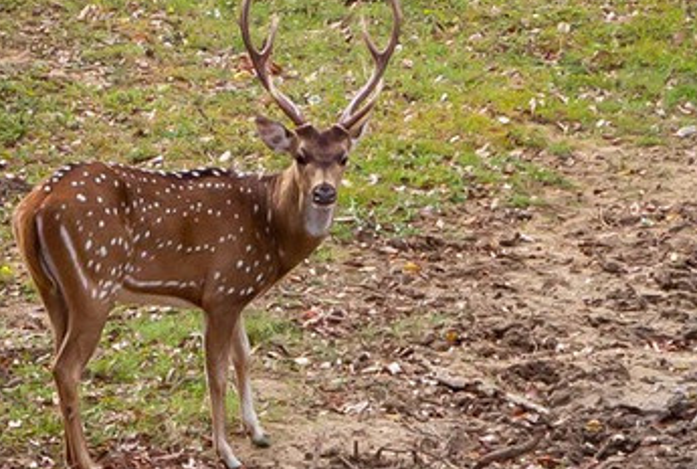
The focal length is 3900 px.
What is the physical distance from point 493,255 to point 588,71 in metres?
7.06

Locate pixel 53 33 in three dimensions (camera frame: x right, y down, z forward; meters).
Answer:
(-2.41, -1.64, 31.97)

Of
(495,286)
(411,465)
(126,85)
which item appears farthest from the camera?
(126,85)

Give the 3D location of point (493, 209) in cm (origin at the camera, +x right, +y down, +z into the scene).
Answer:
(100, -17, 2691)

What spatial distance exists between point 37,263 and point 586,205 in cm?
936

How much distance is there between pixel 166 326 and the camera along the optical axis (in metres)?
22.3

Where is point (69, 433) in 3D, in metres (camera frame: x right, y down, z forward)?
(-1.30, 0.93, 18.18)

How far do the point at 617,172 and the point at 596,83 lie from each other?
10.7 ft

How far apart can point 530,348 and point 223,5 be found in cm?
1172

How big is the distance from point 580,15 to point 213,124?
6.27m

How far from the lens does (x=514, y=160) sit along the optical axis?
28.5m

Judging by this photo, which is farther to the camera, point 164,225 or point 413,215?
point 413,215

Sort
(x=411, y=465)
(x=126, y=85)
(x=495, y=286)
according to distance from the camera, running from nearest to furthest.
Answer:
(x=411, y=465)
(x=495, y=286)
(x=126, y=85)

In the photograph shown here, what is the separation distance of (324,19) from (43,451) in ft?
49.3

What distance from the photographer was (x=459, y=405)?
20858mm

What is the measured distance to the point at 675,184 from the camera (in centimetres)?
2798

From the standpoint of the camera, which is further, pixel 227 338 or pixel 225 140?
pixel 225 140

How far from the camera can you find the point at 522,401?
20991mm

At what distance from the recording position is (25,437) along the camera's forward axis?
19.0 m

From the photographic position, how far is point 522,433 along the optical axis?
20225mm

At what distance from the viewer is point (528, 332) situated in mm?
22852

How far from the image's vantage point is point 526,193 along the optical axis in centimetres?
2748
